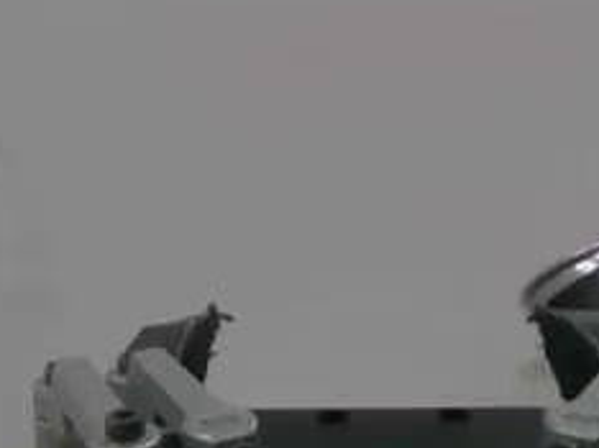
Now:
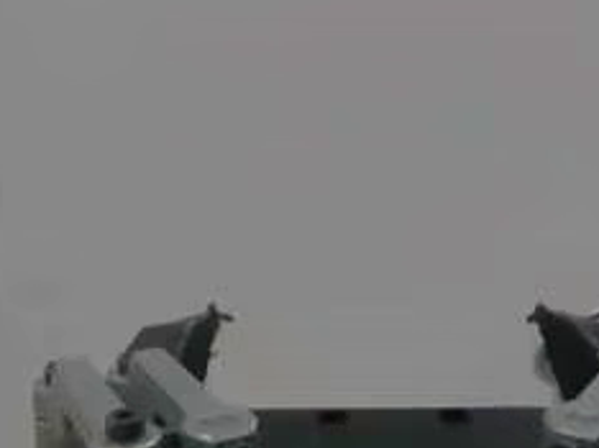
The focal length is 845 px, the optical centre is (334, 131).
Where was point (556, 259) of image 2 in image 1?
[540, 212]
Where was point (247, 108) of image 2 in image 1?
[234, 69]
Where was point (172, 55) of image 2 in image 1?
[159, 17]
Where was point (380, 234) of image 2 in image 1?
[367, 190]
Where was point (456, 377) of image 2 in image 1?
[445, 328]
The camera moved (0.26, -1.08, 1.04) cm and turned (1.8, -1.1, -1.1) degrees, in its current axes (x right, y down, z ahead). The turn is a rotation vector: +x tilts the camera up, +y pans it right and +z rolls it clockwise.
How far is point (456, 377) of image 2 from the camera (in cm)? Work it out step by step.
In image 1: (445, 328)
Lens distortion: small
With the camera's turn undone = (445, 328) rotated by (-1.8, 1.1, 1.1) degrees = (458, 359)
Shift in y = 359 - 377 = -18 px
Pixels from centre = 359 - 131 = 228 px
Depth = (focal length × move down - pixels from centre × move ahead) / shift = (845 × (-1.08) - 228 × 1.04) / (-18) = (-912.6 - 237.12) / (-18) = -1149.72 / (-18) = 63.9 cm
